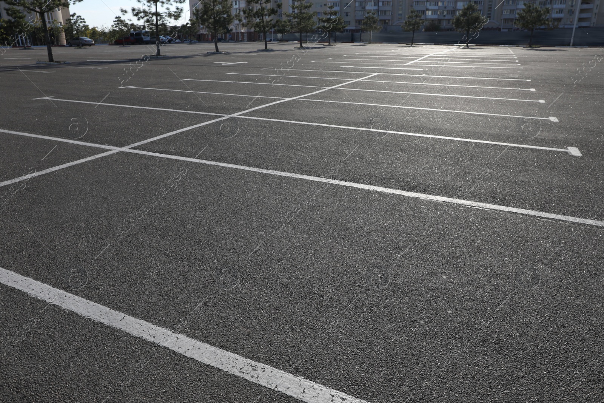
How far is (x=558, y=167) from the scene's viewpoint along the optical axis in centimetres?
614

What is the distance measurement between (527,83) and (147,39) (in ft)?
178

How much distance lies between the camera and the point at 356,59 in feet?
87.7

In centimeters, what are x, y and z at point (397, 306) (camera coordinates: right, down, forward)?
(69, 76, 315)

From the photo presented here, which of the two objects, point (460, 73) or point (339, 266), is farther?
point (460, 73)

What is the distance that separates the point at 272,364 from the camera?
2646mm

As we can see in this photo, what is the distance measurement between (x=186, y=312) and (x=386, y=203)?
8.87ft

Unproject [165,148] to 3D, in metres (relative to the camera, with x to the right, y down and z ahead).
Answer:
(-2.27, -0.88, 7.27)

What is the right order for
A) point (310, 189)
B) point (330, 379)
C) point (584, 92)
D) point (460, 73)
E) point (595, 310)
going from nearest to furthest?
point (330, 379) < point (595, 310) < point (310, 189) < point (584, 92) < point (460, 73)

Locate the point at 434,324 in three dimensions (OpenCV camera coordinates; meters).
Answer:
(0.90, 0.83, 2.97)

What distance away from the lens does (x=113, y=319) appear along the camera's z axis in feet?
9.97

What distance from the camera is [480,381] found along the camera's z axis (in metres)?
2.50

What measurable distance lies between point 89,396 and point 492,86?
48.3ft

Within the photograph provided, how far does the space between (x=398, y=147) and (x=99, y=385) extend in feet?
18.9

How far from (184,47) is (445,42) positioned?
30728 millimetres

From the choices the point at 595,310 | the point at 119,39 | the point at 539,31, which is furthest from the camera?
the point at 119,39

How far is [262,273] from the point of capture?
359 centimetres

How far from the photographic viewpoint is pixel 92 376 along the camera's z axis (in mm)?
2543

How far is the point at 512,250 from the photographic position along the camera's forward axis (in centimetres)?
390

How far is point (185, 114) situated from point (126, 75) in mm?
10767

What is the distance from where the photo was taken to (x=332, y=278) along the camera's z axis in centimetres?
352

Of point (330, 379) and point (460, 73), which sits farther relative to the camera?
point (460, 73)
